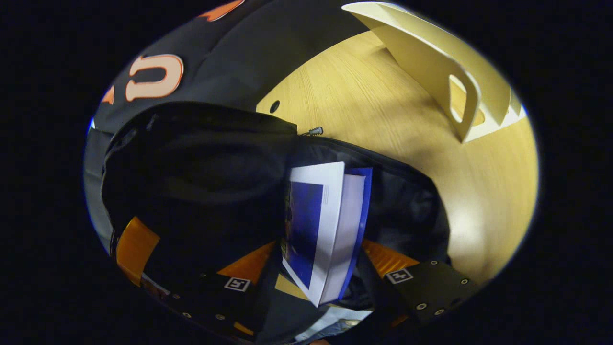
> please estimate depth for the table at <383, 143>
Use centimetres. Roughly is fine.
Depth: 20 centimetres.
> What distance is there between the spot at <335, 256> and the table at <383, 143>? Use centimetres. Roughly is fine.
About 18 centimetres apart.
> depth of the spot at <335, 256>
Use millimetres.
The camera is 93 millimetres from the spot at <335, 256>.
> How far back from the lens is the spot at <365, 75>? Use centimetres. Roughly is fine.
Approximately 22 centimetres.
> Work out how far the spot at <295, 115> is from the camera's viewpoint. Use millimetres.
Close to 364 millimetres.
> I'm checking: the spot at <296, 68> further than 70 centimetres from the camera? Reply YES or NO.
NO
